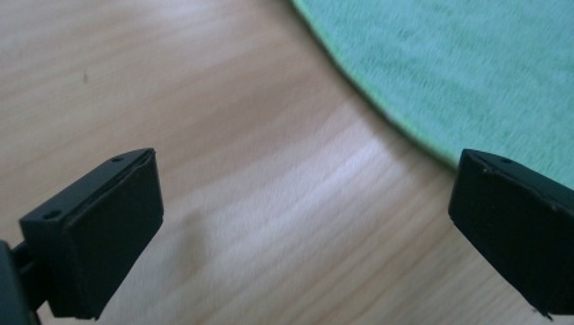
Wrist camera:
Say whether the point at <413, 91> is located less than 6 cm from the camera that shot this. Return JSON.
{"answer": false}
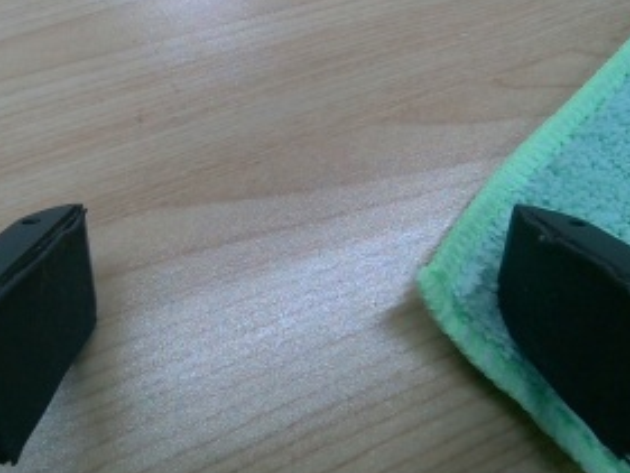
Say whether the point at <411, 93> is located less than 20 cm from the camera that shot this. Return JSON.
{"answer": true}
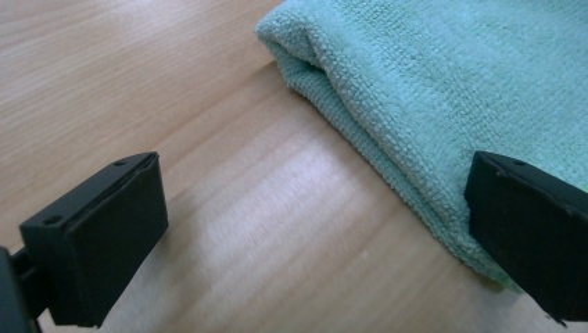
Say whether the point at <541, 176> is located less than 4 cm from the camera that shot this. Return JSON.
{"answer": false}
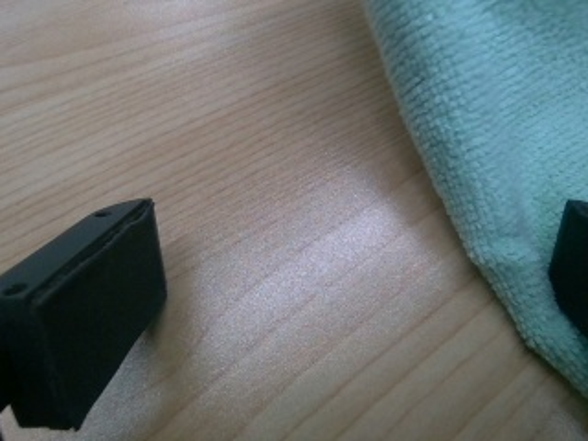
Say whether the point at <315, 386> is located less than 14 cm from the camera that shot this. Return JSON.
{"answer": true}
